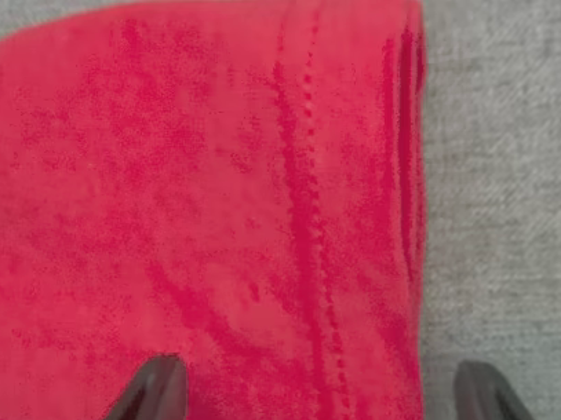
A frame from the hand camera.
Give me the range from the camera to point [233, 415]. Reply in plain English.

Maybe 113 millimetres.

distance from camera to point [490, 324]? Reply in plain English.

Close to 107 millimetres.

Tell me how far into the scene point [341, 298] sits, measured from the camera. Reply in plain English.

The camera is 110 millimetres from point [341, 298].

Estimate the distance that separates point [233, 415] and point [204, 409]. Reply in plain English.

roughly 5 millimetres

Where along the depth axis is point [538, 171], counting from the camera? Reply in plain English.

Its depth is about 108 millimetres.

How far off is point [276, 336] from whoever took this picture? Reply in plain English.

I'd estimate 113 millimetres.

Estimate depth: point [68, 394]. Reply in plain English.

It's about 120 millimetres away.

